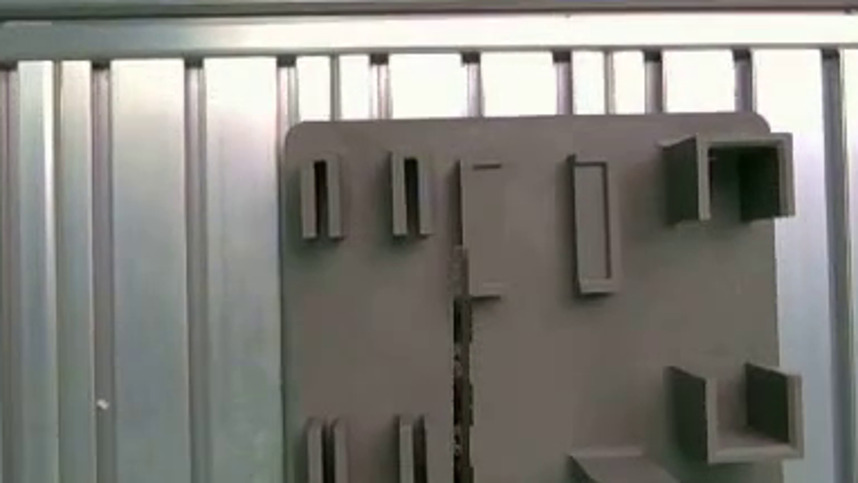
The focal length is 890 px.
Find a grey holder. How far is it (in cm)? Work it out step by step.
Pixel: (639, 412)
Edges: (285, 386), (792, 375)
Size in the image = √((792 - 285)² + (386 - 375)²) = 507 px
Physical size ≈ 20.2 cm
Distance = focal length × physical size / size in the image = 890 × 20.2 / 507 = 35.5 cm
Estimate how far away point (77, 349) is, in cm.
37.5
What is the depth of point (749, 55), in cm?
38.8
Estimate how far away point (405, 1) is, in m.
0.382
